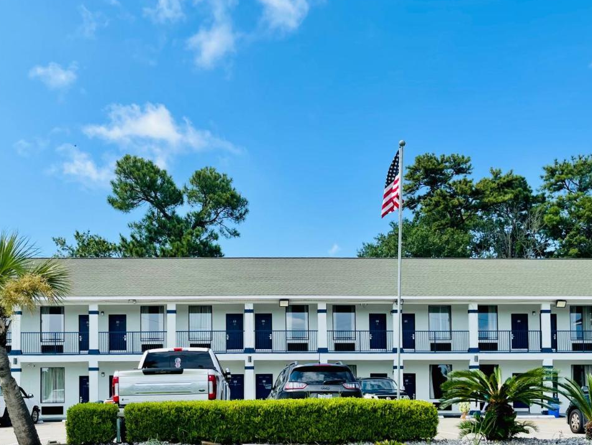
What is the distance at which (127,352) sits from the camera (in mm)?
30476

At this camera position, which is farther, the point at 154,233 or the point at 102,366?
the point at 154,233

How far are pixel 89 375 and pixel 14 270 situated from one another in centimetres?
1788

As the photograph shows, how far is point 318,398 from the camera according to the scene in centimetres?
1433

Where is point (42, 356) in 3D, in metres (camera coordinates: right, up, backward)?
(-10.00, -5.27, -30.06)

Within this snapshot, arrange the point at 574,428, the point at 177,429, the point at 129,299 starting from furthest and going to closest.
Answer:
the point at 129,299 → the point at 574,428 → the point at 177,429

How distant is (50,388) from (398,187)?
55.7 feet

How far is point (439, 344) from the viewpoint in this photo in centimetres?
3231

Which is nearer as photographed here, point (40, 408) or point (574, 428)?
point (574, 428)

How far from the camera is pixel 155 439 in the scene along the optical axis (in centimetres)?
1286

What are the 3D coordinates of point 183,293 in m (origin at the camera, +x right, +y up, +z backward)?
(-4.52, -2.84, -30.69)

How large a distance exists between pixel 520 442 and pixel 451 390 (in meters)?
1.38

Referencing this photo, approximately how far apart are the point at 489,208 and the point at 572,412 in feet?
128

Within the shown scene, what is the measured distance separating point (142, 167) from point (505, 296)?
30.0 metres

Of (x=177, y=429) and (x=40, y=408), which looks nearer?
(x=177, y=429)

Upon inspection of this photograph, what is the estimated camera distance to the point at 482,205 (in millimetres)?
56783

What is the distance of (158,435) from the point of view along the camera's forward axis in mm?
12989

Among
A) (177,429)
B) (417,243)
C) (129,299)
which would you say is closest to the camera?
(177,429)

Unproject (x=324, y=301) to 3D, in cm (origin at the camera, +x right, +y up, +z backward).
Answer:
(114, -314, -3065)

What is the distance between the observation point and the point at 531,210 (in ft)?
184

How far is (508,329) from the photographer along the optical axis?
32.7 m

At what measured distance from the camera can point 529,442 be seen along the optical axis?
43.2ft

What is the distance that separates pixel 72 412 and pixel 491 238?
46640 millimetres
